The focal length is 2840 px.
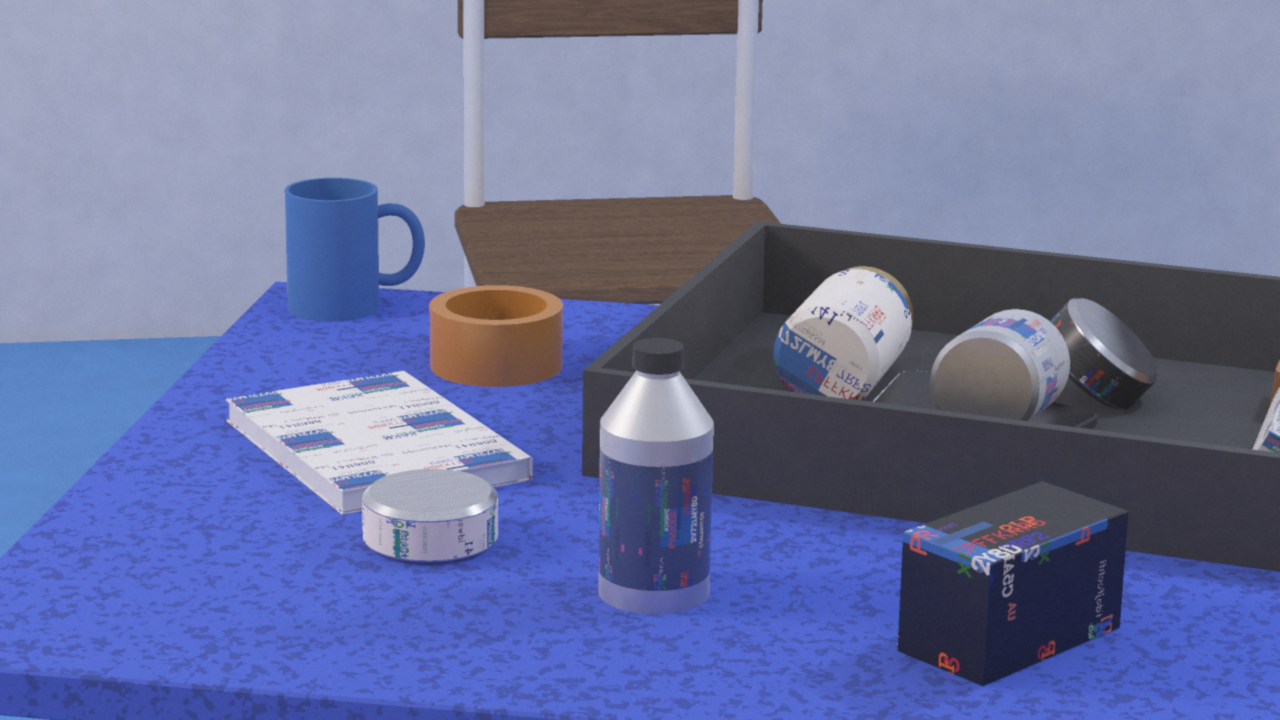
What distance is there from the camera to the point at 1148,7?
493.7cm

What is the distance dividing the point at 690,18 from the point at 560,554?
2.21m

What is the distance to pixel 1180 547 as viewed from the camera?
1.79 metres

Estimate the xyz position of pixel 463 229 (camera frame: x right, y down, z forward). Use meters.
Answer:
(-0.238, -0.176, 3.831)

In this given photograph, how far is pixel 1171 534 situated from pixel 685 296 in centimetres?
43.4

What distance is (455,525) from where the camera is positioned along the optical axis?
175.1 cm

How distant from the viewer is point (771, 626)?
167.8 centimetres

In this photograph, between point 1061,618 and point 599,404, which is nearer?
point 1061,618

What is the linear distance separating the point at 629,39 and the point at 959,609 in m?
3.28

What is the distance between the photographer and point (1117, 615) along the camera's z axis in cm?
167.8

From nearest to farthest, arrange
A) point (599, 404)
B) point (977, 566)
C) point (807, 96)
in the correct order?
1. point (977, 566)
2. point (599, 404)
3. point (807, 96)

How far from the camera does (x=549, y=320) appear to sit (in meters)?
2.09

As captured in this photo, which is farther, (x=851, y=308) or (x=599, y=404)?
(x=851, y=308)

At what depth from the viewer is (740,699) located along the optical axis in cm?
158.2

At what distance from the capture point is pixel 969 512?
5.421ft

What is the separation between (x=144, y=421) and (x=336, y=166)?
9.260 ft

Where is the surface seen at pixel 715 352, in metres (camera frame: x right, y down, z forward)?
(0.057, -0.006, 2.147)

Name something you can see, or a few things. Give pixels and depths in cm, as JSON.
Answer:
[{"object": "can", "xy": [430, 516], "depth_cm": 174.7}, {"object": "mug", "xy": [340, 248], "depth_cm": 221.2}]
